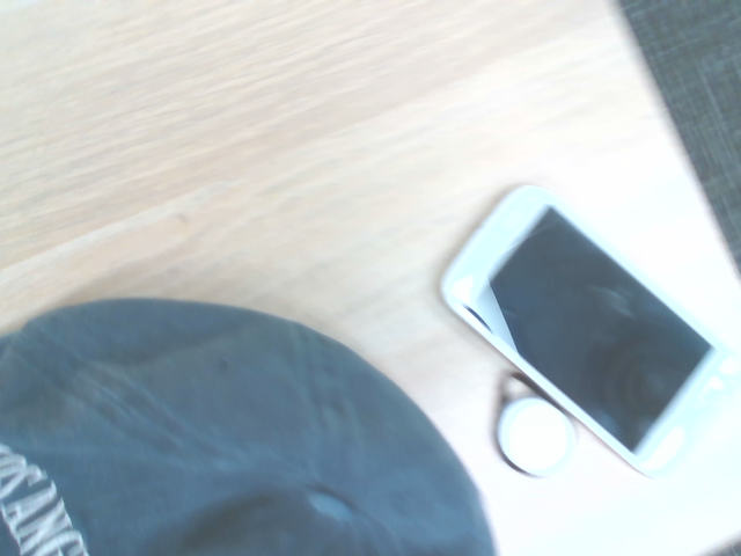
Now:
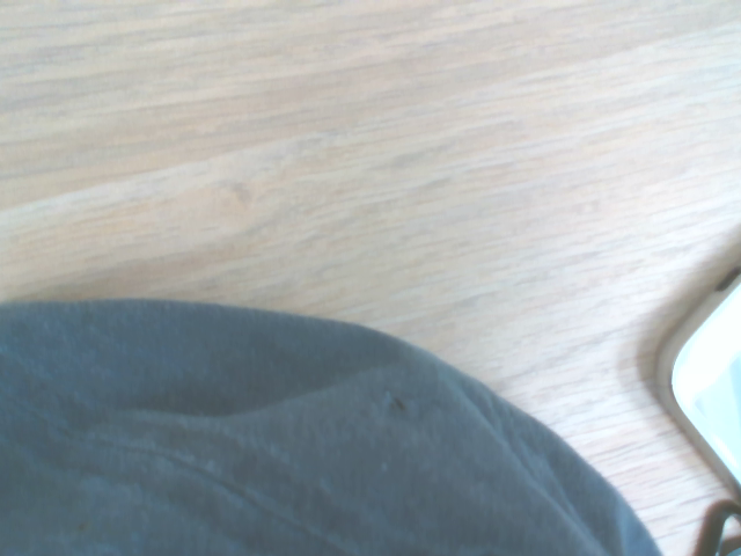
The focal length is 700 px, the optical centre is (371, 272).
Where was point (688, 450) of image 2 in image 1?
[474, 339]
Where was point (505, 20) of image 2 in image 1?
[319, 103]
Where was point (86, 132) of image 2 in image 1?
[100, 199]
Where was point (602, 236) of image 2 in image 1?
[398, 217]
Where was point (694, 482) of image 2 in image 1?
[482, 359]
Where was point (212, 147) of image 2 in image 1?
[165, 197]
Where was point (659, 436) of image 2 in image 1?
[453, 332]
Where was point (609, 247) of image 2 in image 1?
[404, 222]
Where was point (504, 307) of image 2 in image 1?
[343, 265]
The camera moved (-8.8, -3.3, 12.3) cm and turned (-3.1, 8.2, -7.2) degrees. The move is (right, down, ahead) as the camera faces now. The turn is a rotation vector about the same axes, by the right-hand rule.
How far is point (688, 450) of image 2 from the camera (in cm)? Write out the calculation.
In image 1: (474, 339)
Lens distortion: small
Corrected for the turn = (474, 339) rotated by (3.1, -8.2, 7.2) degrees = (366, 306)
Disparity in x = 366 - 688 = -322 px
Pixels from centre = 366 - 371 = -5 px
Depth = (focal length * move right - pixels from centre * move ahead) / disparity = (700 * (-8.8) - (-5) * 12.3) / (-322) = (-6160 - (-61.5)) / (-322) = -6098.5 / (-322) = 18.9 cm
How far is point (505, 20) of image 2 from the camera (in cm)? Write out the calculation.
In image 1: (319, 103)
Lens distortion: small
Corrected for the turn = (319, 103) rotated by (3.1, -8.2, 7.2) degrees = (240, 47)
Disparity in x = 240 - 505 = -265 px
Pixels from centre = 240 - 371 = -131 px
Depth = (focal length * move right - pixels from centre * move ahead) / disparity = (700 * (-8.8) - (-131) * 12.3) / (-265) = (-6160 - (-1611.3)) / (-265) = -4548.7 / (-265) = 17.2 cm
